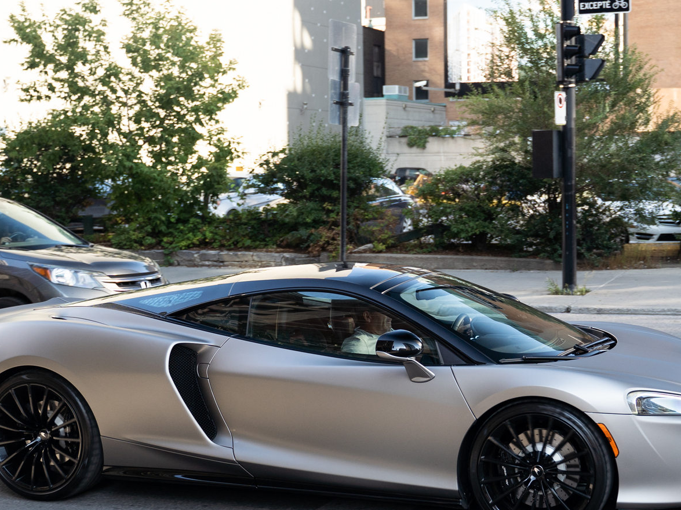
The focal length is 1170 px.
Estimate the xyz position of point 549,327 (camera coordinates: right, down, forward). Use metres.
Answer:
(1.13, 0.39, 6.28)

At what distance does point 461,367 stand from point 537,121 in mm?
15119

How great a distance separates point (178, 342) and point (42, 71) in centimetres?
1693

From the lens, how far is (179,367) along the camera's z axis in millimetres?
6119

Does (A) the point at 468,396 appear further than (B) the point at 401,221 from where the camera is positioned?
No

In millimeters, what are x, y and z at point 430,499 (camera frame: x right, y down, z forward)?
(433, 1172, 5603)

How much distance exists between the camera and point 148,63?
21.4 metres

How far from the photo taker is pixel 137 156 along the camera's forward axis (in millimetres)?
21796

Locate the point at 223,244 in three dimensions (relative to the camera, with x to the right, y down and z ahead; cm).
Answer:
(-214, -20, 2219)

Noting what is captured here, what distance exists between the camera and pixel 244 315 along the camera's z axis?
616cm

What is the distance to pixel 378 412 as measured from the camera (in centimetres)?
564

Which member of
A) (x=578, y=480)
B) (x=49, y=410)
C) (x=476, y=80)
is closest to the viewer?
(x=578, y=480)

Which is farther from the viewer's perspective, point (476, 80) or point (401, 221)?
point (476, 80)

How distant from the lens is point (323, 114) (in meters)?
63.0

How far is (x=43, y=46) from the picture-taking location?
852 inches

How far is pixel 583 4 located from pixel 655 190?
199 inches

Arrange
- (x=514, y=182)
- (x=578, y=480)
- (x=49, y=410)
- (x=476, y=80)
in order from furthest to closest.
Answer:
(x=476, y=80)
(x=514, y=182)
(x=49, y=410)
(x=578, y=480)

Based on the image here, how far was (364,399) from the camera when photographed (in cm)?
567

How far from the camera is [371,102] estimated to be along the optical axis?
69.3 metres

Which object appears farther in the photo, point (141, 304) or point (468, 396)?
point (141, 304)

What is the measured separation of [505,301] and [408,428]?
1.35 m

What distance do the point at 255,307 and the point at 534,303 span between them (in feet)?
32.1

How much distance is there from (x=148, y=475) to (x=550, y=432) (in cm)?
218
